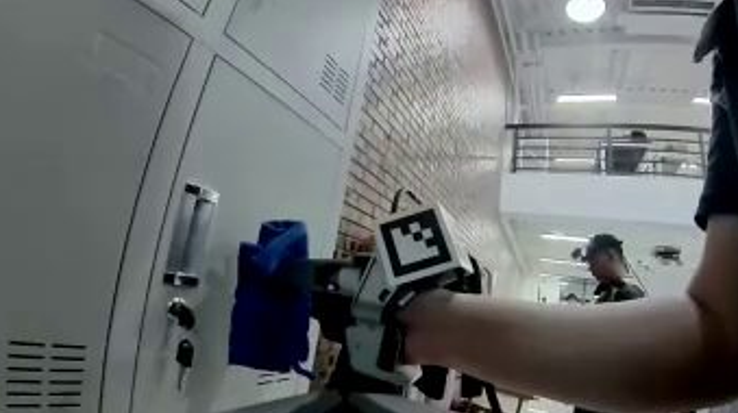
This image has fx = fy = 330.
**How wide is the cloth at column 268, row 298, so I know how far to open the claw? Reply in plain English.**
About 7.8 cm.

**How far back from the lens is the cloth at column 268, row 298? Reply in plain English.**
Maybe 33.4 cm.

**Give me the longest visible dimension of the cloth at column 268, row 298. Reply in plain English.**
It's about 16.1 cm long.

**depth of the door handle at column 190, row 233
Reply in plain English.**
The camera is 32.2 cm from the door handle at column 190, row 233.

